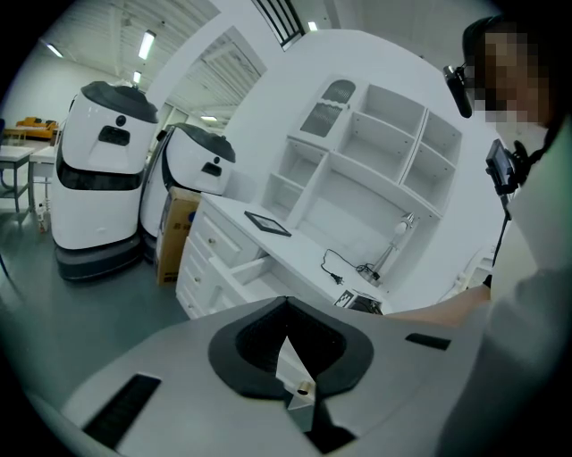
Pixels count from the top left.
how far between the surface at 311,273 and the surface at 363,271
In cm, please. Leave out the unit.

46.2

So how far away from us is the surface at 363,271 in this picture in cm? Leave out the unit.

68.0

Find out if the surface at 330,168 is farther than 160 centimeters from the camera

no

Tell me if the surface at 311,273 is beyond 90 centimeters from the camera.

no

